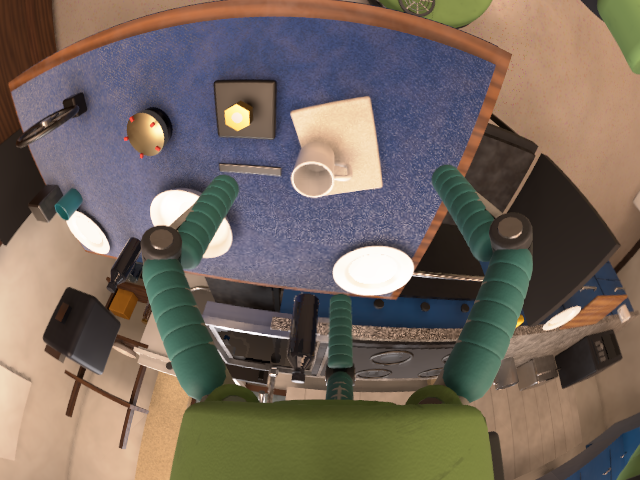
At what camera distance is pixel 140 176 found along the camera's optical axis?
1.980 ft

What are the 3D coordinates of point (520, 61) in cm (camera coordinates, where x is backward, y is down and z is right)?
(-81.2, -89.8, 100.9)

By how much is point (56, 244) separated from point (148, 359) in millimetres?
1150

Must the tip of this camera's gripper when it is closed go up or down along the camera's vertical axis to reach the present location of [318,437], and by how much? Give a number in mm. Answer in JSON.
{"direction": "down", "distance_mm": 33}

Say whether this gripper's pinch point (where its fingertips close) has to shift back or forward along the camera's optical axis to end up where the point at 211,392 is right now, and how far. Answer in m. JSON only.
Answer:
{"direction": "back", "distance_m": 0.078}

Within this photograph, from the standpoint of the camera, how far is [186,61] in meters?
0.39

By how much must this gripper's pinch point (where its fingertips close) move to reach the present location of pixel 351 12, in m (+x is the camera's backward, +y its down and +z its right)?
(-0.206, -0.397, 0.047)

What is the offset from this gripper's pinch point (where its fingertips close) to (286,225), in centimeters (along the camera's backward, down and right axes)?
(-58.1, -3.4, -10.0)

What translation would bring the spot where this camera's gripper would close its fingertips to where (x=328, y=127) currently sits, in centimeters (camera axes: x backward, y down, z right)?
(-35.8, -21.9, 0.8)

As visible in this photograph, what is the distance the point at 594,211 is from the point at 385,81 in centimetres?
71.5

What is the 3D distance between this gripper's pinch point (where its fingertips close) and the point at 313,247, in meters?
0.64

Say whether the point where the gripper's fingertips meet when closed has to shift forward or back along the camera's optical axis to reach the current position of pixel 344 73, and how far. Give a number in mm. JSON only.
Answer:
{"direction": "forward", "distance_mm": 284}

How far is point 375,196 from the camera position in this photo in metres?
0.62

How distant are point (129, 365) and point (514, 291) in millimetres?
2681

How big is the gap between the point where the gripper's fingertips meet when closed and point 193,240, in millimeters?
72

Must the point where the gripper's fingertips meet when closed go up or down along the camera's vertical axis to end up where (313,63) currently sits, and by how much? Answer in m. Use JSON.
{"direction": "up", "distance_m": 0.319}

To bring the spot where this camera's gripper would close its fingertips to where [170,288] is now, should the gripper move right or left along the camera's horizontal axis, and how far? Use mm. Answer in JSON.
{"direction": "left", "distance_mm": 50}

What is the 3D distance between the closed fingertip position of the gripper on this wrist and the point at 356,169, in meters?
0.46

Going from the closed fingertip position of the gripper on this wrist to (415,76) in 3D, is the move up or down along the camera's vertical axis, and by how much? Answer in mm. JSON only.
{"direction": "up", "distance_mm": 302}

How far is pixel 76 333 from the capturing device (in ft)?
2.60
